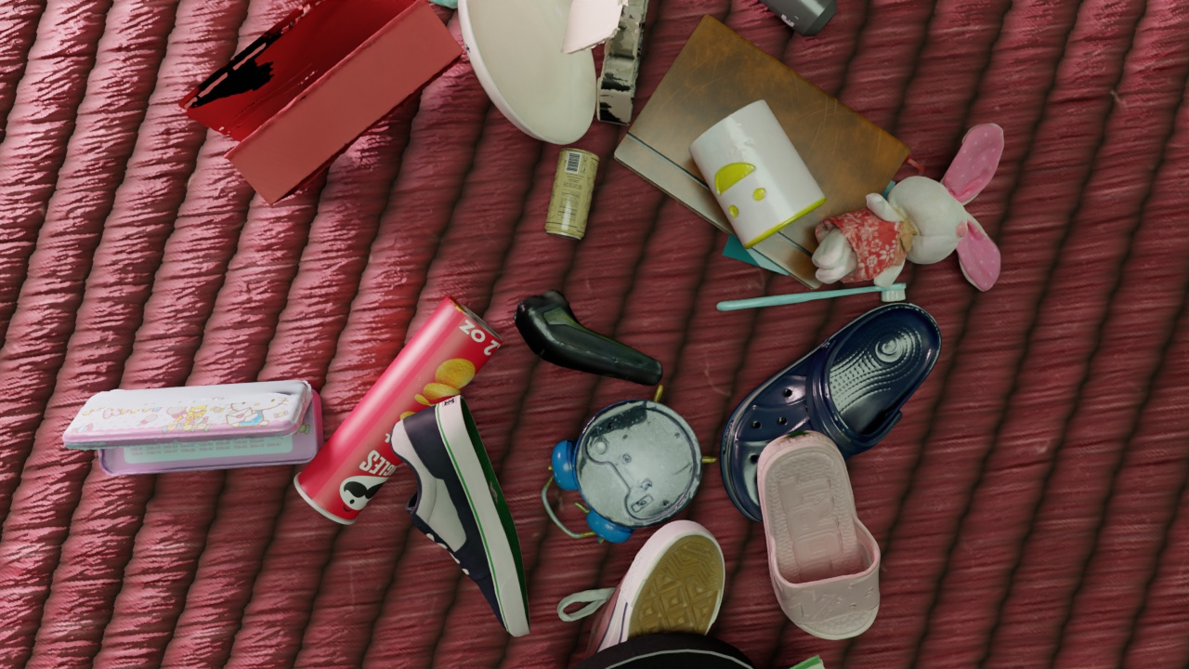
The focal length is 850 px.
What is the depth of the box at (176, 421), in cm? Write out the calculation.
Opposite edges: (63, 436), (321, 421)
Real size across the line of sight ≈ 24.1 cm
Apparent size = √((321 - 63)² + (436 - 421)²) = 258 px
Depth = focal length × real size / apparent size = 850 × 24.1 / 258 = 79.4 cm
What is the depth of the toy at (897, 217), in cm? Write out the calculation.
Opposite edges: (811, 256), (1000, 255)
Real size across the line of sight ≈ 16.9 cm
Apparent size = √((1000 - 811)² + (256 - 255)²) = 189 px
Depth = focal length × real size / apparent size = 850 × 16.9 / 189 = 76.0 cm
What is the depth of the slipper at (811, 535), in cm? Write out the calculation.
Opposite edges: (805, 431), (835, 640)
Real size across the line of sight ≈ 18.5 cm
Apparent size = √((835 - 805)² + (640 - 431)²) = 211 px
Depth = focal length × real size / apparent size = 850 × 18.5 / 211 = 74.5 cm
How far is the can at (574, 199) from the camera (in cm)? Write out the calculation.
Opposite edges: (581, 149), (563, 236)
Real size across the line of sight ≈ 8.4 cm
Apparent size = √((581 - 563)² + (236 - 149)²) = 89 px
Depth = focal length × real size / apparent size = 850 × 8.4 / 89 = 80.2 cm
